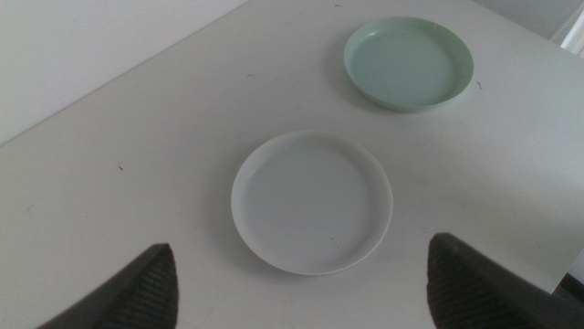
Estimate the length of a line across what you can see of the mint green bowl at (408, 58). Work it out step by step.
Actual size ≈ 19.4 cm
Edge pixels: (345, 64), (473, 64)
Size in the image = 473 − 345 = 128 px
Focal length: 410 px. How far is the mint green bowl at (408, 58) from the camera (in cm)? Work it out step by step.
Depth = focal length × actual size / size in the image = 410 × 19.4 / 128 = 62.1 cm
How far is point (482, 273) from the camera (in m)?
0.092
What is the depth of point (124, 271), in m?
0.098
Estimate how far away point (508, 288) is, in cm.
8.5
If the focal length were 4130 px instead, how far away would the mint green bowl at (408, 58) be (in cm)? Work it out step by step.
Depth = focal length × actual size / size in the image = 4130 × 19.4 / 128 = 626.0 cm
